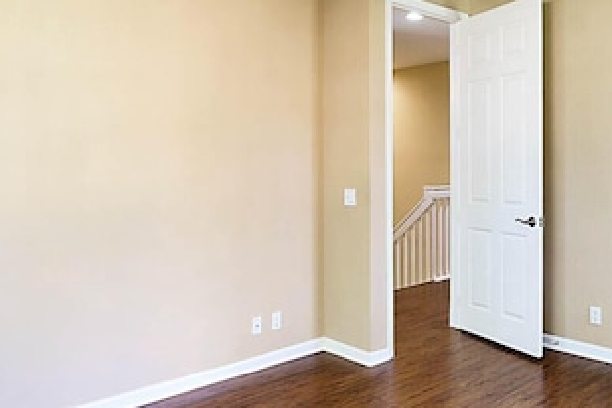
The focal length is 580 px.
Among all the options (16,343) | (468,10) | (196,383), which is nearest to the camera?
(16,343)

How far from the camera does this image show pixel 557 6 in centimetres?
390

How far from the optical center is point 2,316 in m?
3.08

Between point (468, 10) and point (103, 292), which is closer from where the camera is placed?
point (103, 292)

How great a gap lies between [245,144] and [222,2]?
932mm

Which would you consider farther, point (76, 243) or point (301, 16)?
point (301, 16)

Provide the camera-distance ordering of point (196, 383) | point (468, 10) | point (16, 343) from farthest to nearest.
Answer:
point (468, 10) > point (196, 383) > point (16, 343)

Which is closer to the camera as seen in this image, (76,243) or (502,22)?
(76,243)

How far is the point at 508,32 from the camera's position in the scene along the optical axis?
158 inches

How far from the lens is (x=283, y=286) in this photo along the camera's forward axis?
416 centimetres

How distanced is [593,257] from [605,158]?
2.28 ft

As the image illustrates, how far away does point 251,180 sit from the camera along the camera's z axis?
13.0 ft

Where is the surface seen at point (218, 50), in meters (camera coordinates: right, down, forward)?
(-0.55, -1.00, 3.75)

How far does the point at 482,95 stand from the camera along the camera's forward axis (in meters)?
4.27

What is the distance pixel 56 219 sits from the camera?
10.5ft

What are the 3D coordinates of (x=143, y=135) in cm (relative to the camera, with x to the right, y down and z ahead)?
(-93, -41, 347)

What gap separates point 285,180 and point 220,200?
0.53m

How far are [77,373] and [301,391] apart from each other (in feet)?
4.10

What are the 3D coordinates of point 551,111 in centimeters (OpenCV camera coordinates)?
(182, -68, 402)

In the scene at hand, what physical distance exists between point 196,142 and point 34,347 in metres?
1.41

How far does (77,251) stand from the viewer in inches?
129

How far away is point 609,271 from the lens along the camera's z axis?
3.76m

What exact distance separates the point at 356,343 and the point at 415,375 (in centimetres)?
50
